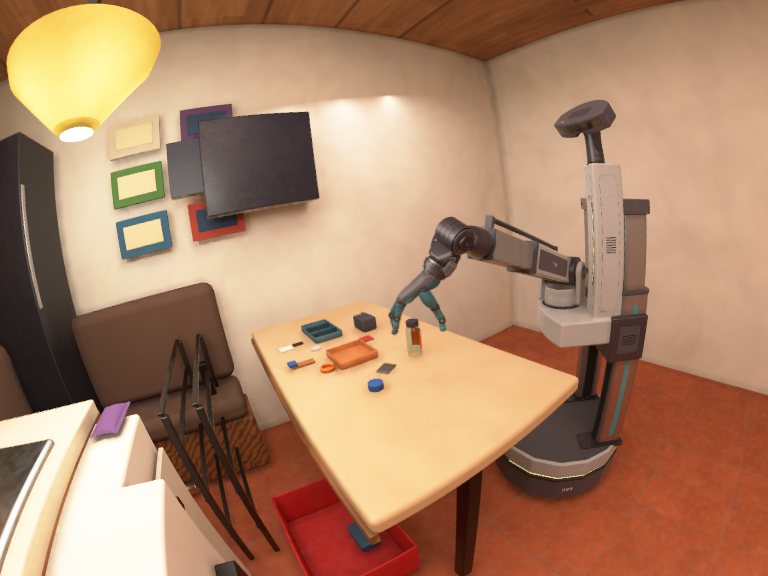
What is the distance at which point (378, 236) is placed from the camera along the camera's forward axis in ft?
6.95

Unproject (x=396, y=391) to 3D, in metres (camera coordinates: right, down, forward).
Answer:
(0.036, 0.301, 0.904)

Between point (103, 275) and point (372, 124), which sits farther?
point (372, 124)

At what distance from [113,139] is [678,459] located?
3.33m

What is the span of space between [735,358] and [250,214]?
10.714 feet

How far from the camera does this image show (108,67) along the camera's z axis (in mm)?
424

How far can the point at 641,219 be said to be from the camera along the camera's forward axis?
799mm

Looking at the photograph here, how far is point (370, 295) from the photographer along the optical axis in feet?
7.06

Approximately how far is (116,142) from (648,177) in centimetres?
322.9

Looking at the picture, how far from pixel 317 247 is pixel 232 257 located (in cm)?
51.6

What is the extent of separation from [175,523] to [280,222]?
1.63 meters

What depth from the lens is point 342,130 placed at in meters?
1.87

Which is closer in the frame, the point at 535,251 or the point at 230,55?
the point at 535,251

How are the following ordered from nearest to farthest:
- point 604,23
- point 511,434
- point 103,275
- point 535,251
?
point 511,434, point 535,251, point 103,275, point 604,23

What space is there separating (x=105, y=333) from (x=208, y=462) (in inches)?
33.97

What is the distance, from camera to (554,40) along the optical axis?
1.78 m

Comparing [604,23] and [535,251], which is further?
[604,23]

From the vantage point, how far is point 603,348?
3.163ft

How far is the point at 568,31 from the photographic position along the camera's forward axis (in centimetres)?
164.4

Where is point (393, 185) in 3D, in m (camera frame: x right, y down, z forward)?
(0.065, -0.698, 2.121)

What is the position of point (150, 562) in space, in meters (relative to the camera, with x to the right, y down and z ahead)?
(-0.320, 0.376, 0.241)

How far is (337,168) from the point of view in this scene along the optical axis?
6.234ft

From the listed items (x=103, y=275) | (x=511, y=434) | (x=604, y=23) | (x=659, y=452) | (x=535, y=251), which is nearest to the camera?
(x=511, y=434)
